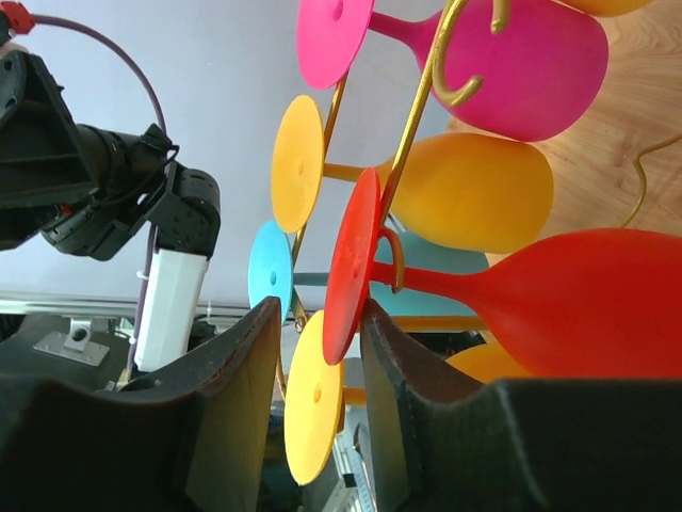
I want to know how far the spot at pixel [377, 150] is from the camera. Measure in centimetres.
77.7 cm.
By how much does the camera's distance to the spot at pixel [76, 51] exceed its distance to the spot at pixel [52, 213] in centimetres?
26.9 cm.
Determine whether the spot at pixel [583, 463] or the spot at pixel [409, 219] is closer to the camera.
The spot at pixel [583, 463].
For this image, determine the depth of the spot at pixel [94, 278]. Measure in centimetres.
78.8 cm.
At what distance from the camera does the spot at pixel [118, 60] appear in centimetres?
59.2 cm.
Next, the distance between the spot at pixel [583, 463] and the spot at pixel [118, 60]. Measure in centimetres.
71.7 cm.
